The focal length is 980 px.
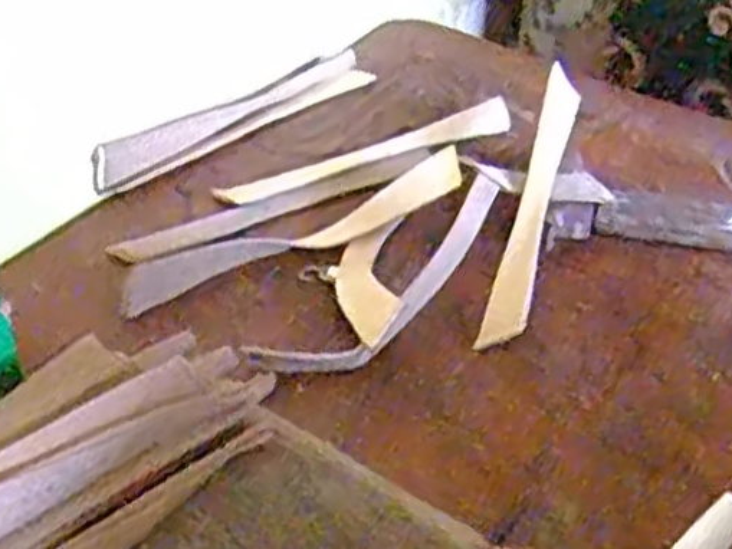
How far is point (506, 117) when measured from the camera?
582 mm

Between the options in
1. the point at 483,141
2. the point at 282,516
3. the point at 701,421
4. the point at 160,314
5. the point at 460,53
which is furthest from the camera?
the point at 460,53

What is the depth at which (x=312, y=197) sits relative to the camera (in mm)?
528

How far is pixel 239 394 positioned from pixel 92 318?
0.421ft

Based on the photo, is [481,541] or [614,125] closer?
[481,541]

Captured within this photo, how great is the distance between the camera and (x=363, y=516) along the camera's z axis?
34.9 cm

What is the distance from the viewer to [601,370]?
1.442 ft

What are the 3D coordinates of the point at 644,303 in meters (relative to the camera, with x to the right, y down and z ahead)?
(0.133, 0.014, 0.468)

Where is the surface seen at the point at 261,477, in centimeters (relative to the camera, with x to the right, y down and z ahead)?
(-3.8, 7.4, 35.5)

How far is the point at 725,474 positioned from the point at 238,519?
20.1cm

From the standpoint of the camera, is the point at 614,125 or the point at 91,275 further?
the point at 614,125

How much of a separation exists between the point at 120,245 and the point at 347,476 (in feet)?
0.65

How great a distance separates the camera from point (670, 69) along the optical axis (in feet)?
2.25

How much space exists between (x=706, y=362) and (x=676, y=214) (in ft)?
0.31

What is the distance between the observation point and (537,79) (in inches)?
24.77

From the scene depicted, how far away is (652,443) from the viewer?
1.359ft

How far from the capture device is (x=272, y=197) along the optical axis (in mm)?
525

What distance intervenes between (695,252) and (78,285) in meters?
0.31

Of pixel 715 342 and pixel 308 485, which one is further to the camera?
pixel 715 342

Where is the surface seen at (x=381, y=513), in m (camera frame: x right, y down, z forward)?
(0.006, 0.086, 0.350)

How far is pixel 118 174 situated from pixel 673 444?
317mm

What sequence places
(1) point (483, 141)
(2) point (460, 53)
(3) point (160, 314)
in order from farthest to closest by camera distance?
(2) point (460, 53), (1) point (483, 141), (3) point (160, 314)

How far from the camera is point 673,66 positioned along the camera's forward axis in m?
0.68
